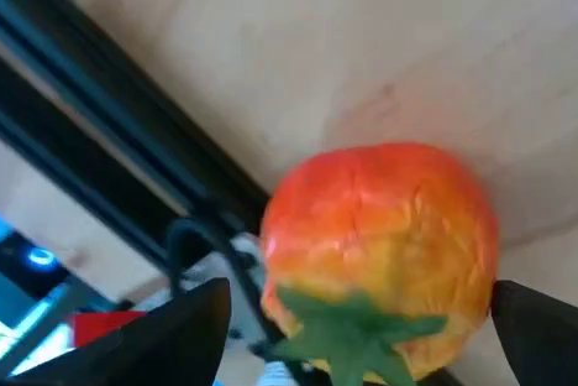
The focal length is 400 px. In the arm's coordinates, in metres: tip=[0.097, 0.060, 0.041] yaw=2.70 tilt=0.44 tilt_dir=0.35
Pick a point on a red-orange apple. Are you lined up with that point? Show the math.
Red-orange apple: pixel (379, 253)
Spot straight below the gripper: (397, 198)
Offset right in the image ≈ 0.004 m
Offset up in the image ≈ 0.021 m, ignoring height (the point only appears below the landing spot because of the viewpoint)
Image right, in the arm's axes = (cos(yaw), sin(yaw)) = (cos(2.70), sin(2.70)) = (-0.904, 0.427)
Image up, in the arm's axes = (-sin(yaw), cos(yaw)) = (-0.427, -0.904)
Move = offset right * image right + offset up * image up = 0.004 * (-0.904, 0.427) + 0.021 * (-0.427, -0.904) = (-0.013, -0.017) m
Goal = tip + move = (0.097, 0.060) + (-0.013, -0.017) = (0.084, 0.043) m
Length of the move = sqrt((-0.013)^2 + (-0.017)^2) = 0.021 m
Lined up (within 0.02 m)? 0.021 >= 0.02, so no
